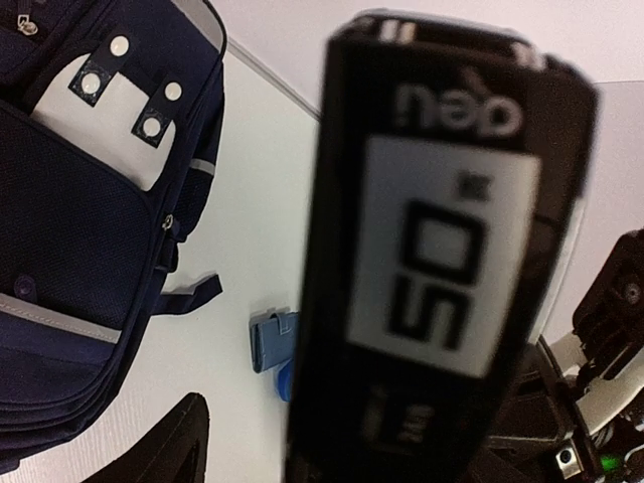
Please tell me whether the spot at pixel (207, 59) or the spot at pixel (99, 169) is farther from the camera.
the spot at pixel (207, 59)
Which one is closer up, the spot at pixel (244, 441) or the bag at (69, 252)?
the bag at (69, 252)
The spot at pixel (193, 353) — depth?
approx. 376mm
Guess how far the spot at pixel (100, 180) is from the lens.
approx. 192mm
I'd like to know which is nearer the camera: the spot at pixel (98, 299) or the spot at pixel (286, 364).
the spot at pixel (98, 299)
